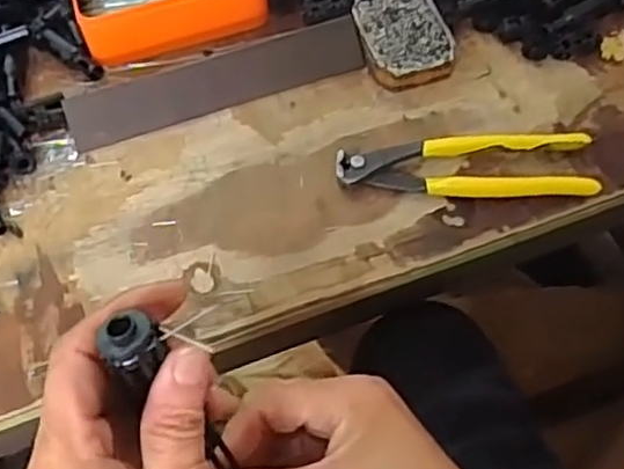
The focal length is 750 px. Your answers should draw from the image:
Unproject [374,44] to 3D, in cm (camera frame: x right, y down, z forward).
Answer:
(4.5, -13.7, 53.9)

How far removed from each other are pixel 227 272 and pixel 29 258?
13.1cm

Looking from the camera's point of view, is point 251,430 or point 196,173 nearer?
point 251,430

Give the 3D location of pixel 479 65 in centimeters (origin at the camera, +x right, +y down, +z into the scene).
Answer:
(12.3, -12.5, 55.0)

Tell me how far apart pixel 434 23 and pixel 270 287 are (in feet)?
0.767

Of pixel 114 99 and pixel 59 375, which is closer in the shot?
pixel 59 375

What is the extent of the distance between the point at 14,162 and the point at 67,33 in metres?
0.119

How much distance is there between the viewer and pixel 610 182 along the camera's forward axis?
489 millimetres

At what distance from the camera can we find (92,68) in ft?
1.821

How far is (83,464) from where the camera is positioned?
240 mm

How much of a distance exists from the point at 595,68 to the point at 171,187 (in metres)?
0.313

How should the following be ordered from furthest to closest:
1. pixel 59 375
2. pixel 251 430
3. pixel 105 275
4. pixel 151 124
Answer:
pixel 151 124
pixel 105 275
pixel 251 430
pixel 59 375

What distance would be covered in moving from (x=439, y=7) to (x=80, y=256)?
0.315m

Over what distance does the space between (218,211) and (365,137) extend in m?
0.117

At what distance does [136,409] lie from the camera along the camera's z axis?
262 millimetres

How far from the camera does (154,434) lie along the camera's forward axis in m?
0.256

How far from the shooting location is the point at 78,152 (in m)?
0.529

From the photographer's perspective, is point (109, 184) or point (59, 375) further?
point (109, 184)

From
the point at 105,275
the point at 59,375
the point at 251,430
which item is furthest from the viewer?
the point at 105,275

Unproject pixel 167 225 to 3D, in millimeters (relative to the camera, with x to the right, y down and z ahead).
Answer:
(-96, -6, 496)

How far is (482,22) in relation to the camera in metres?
0.556

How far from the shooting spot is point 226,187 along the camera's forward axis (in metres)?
0.510

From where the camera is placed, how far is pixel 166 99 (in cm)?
53.1
